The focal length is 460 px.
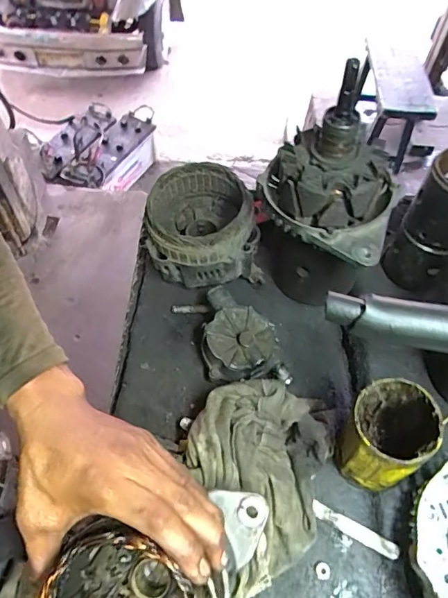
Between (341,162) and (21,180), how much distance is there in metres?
1.455

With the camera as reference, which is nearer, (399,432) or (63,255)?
(399,432)

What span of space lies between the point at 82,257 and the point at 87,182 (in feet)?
1.417

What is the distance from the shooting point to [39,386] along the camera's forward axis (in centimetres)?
34.6

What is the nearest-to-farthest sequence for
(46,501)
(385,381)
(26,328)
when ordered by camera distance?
(46,501) → (26,328) → (385,381)

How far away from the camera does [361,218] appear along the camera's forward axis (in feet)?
1.576

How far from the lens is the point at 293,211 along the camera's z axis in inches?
18.74

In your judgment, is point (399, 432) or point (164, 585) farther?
point (399, 432)

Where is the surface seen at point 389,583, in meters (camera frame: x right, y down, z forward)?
(0.152, 0.262, 0.421)

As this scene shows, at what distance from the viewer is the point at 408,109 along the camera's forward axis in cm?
196.1

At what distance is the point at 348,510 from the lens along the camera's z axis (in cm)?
45.9

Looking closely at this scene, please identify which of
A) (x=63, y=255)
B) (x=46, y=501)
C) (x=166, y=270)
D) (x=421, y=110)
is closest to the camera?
(x=46, y=501)

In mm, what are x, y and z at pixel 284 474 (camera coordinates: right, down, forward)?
(60, 173, 449)

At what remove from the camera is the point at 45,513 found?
12.21 inches

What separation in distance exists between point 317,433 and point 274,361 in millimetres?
101

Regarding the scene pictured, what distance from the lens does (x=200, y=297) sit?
60.8cm

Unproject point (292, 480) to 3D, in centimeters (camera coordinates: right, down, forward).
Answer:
(6.6, 17.5, 44.0)

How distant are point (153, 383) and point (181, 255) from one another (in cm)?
15.4

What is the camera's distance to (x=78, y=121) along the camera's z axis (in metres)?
2.239

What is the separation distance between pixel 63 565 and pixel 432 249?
481 mm

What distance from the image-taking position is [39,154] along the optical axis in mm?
2095

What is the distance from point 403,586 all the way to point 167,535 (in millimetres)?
274

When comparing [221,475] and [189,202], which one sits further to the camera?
[189,202]
